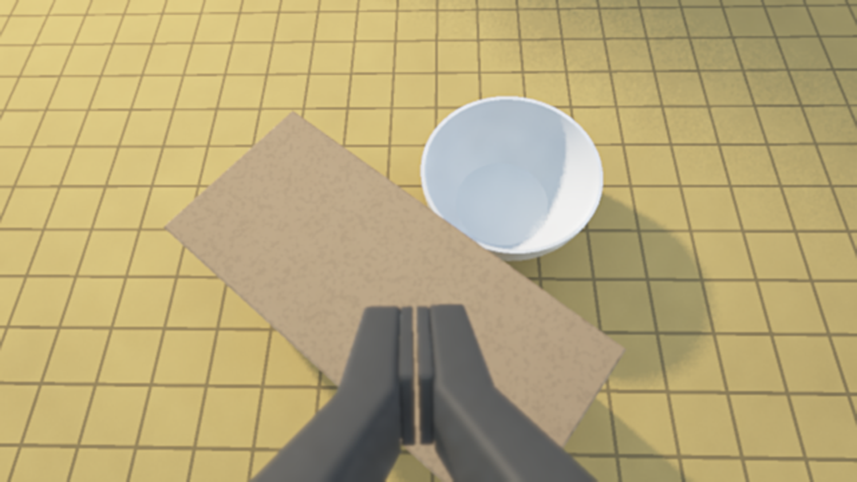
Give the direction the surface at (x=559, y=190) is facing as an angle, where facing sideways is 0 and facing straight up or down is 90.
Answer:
Roughly 42 deg
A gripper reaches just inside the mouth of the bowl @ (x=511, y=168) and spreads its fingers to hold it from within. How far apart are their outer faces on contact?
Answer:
Roughly 78 mm
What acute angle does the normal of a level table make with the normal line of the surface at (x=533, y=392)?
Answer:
Roughly 0 deg
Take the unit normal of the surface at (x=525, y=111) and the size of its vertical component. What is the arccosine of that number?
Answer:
Roughly 84 deg
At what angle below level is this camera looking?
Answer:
Roughly 68 deg
